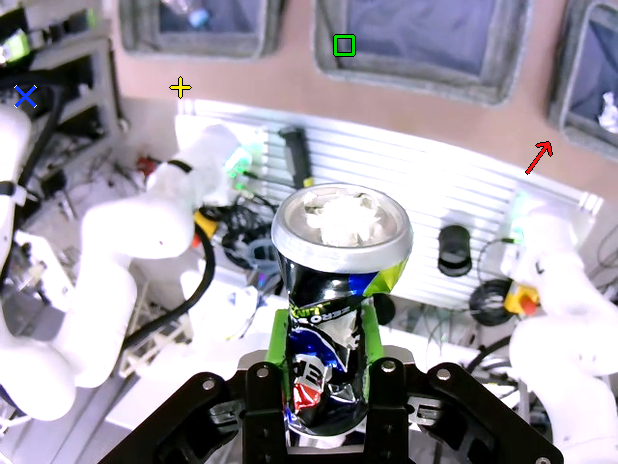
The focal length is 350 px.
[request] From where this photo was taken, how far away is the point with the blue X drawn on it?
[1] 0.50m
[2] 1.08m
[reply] 2
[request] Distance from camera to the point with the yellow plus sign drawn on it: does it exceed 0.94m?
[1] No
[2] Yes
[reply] 1
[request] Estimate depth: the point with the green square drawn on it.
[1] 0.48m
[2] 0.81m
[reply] 1
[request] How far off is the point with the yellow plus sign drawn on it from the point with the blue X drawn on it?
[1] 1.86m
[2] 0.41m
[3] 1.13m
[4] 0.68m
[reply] 3
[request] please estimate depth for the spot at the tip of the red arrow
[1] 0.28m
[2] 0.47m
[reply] 2
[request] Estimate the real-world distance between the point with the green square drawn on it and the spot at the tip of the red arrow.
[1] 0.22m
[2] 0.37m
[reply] 2
